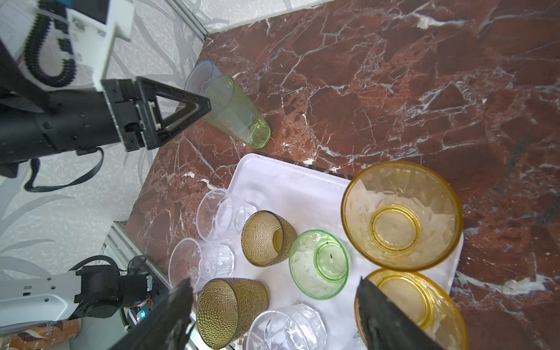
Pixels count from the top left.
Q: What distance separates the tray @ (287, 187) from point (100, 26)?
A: 31.2 cm
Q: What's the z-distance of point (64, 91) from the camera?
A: 19.7 cm
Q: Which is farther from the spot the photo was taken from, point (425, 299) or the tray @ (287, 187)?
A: the tray @ (287, 187)
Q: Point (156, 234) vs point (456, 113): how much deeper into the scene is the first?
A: 26.8 cm
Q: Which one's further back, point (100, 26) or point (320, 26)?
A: point (320, 26)
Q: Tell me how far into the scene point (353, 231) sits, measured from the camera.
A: 18.0 cm
